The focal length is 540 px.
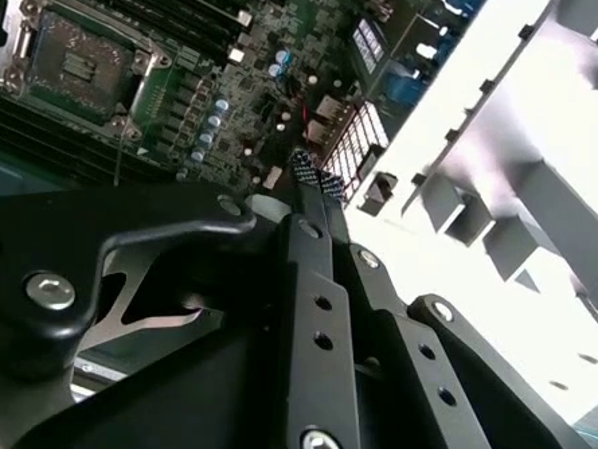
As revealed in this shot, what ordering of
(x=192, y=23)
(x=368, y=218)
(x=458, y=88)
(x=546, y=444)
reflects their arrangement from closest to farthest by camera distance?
(x=546, y=444) < (x=458, y=88) < (x=368, y=218) < (x=192, y=23)

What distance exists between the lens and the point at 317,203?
0.141 meters

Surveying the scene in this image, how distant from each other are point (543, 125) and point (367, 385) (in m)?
0.341

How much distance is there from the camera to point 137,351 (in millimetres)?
282

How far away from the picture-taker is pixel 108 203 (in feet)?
0.308

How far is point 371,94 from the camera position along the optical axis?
0.780 ft

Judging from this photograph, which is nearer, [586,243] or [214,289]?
[214,289]

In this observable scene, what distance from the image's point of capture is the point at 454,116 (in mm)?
200

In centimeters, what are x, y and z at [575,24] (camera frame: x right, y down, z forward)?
(16.4, -11.8, 32.5)

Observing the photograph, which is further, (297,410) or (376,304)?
(376,304)

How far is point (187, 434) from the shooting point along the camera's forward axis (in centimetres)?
6.5

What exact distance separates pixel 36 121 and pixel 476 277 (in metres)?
0.358

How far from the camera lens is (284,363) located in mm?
75

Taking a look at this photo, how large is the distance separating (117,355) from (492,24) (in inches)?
9.09

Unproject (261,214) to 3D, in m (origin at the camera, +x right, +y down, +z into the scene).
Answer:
(-0.009, -0.002, 0.126)

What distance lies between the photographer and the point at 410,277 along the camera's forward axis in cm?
45.1

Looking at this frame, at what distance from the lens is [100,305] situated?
3.67 inches

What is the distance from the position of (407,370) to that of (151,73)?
0.296m

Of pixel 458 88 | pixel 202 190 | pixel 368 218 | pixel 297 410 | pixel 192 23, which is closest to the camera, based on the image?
pixel 297 410

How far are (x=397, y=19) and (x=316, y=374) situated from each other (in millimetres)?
209

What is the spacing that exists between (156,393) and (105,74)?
1.014ft

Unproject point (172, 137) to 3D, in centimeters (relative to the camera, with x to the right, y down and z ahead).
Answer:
(-8.4, -5.8, 35.2)

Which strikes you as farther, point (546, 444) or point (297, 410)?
point (546, 444)
